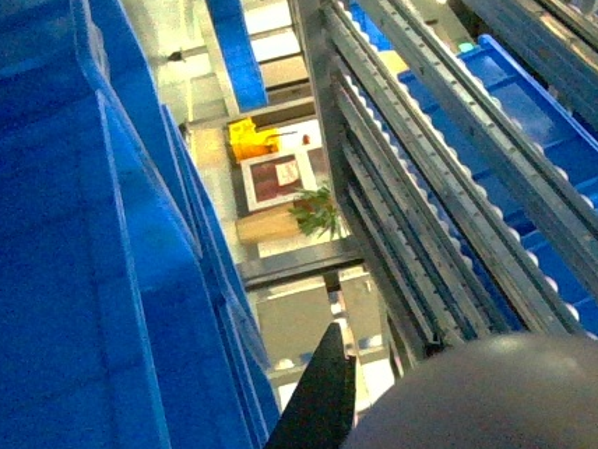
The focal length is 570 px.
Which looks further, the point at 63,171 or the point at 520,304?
the point at 520,304

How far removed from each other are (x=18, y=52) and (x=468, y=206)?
51.0 centimetres

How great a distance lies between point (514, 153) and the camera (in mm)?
462

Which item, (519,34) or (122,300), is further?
(519,34)

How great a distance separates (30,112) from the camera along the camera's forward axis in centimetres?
49.6

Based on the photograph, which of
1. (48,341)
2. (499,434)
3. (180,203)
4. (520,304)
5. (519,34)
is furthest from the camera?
(180,203)

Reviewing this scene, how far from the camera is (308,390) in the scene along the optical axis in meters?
0.095

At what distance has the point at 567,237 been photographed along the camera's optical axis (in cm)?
42.7

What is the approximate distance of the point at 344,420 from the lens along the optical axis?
92mm

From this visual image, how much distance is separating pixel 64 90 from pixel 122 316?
0.804 ft

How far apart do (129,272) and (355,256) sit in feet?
3.119

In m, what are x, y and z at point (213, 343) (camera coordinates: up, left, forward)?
(-0.145, 0.104, 0.698)

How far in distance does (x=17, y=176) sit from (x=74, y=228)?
0.082 metres

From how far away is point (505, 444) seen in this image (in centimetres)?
7.1

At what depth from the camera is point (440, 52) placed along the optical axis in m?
0.583

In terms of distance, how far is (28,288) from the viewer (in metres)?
0.392

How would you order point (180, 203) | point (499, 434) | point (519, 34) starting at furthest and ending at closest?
1. point (180, 203)
2. point (519, 34)
3. point (499, 434)

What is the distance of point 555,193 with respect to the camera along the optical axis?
42.3cm

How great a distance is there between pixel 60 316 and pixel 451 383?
0.346 meters

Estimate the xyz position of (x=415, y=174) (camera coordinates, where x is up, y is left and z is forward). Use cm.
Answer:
(8.2, -19.2, 92.5)

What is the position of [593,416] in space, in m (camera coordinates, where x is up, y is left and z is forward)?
(-0.024, -0.037, 0.070)

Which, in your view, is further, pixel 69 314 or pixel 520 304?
pixel 520 304

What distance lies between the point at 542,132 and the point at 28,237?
80.8cm
